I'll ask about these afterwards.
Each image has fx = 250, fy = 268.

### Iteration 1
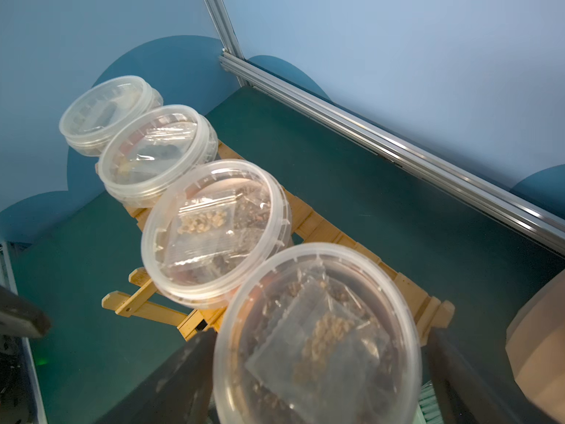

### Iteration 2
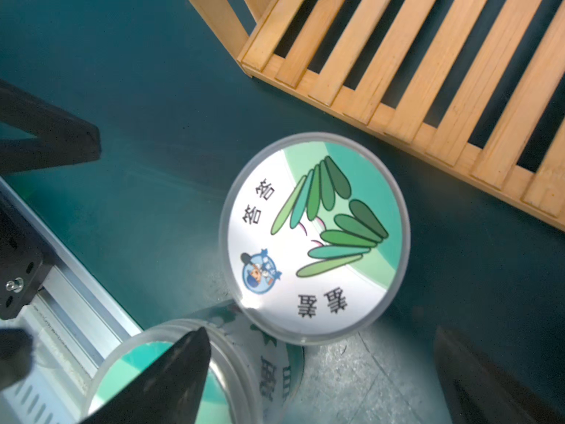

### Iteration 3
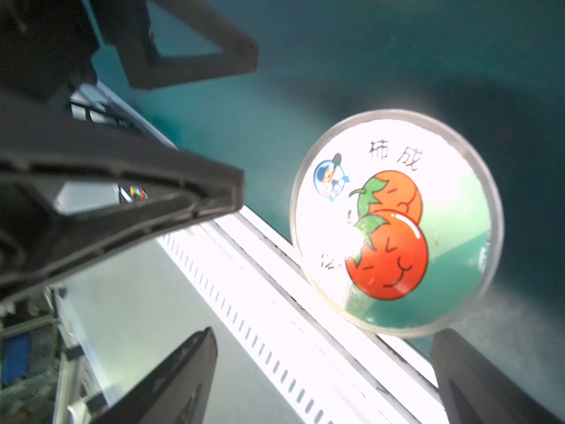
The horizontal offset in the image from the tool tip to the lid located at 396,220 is 31 millimeters right.
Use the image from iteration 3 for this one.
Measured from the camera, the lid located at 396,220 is 99 millimeters away.
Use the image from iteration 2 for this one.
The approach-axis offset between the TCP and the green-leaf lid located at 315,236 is 27 millimeters.
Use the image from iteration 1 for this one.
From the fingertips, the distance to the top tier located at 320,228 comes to 94 millimeters.
